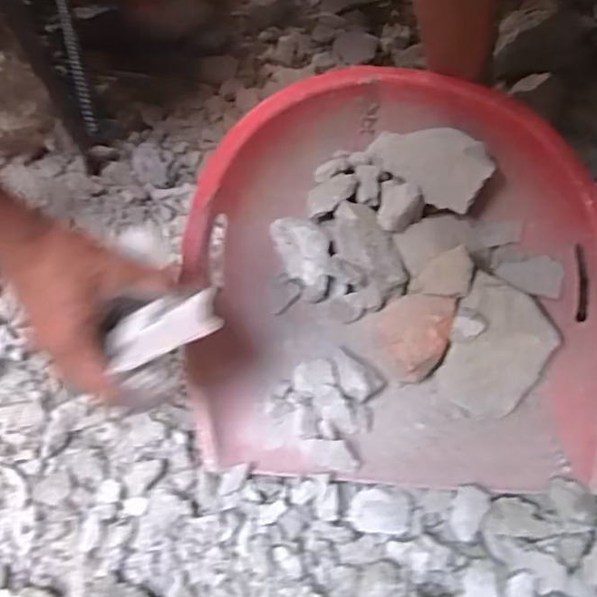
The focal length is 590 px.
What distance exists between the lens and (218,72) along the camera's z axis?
1.034m

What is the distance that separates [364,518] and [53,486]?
25.7cm

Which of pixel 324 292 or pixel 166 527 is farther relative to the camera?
pixel 324 292

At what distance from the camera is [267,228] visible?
25.87 inches

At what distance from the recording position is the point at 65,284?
0.411m

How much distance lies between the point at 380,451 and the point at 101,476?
24.4 cm

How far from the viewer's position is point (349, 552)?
20.44 inches

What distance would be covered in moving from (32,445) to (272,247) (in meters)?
0.286

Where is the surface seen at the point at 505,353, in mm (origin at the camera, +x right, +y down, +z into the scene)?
(206, 54, 576)

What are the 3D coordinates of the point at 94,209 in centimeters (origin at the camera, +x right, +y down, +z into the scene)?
(-23.8, -10.8, 72.1)

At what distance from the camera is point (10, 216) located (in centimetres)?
37.7

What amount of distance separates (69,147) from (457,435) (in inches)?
21.21

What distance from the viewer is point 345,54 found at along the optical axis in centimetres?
103.1

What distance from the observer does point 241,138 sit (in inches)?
23.45

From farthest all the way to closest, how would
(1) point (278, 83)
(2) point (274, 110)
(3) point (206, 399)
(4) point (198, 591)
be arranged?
(1) point (278, 83)
(2) point (274, 110)
(3) point (206, 399)
(4) point (198, 591)

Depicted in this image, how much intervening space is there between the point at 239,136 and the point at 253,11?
2.245 ft

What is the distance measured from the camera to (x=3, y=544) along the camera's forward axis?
52.7 cm

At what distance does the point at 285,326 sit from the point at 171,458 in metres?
0.171

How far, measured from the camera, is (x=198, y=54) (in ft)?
3.388

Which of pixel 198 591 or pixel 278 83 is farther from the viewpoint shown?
pixel 278 83

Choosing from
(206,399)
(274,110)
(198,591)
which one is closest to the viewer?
(198,591)

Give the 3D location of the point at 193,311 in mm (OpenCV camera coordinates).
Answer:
(-71, 7, 423)

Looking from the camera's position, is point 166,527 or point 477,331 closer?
point 166,527
